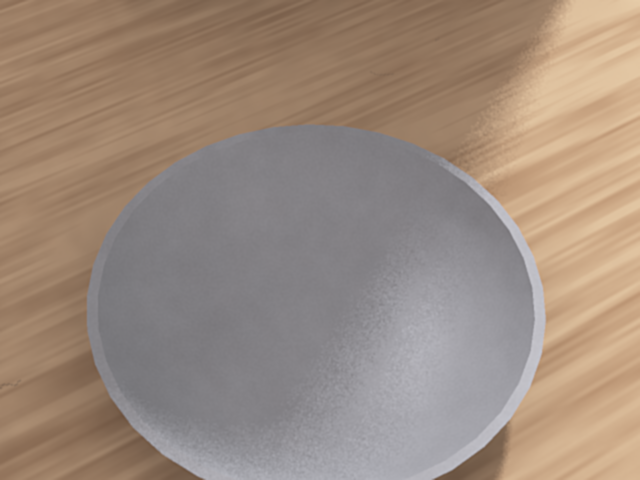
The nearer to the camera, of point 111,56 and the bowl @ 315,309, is the bowl @ 315,309.
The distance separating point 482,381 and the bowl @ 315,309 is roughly 5.5 cm.
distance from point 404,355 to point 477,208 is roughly 5.0 cm
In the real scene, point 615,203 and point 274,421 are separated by 13.8 cm, point to point.
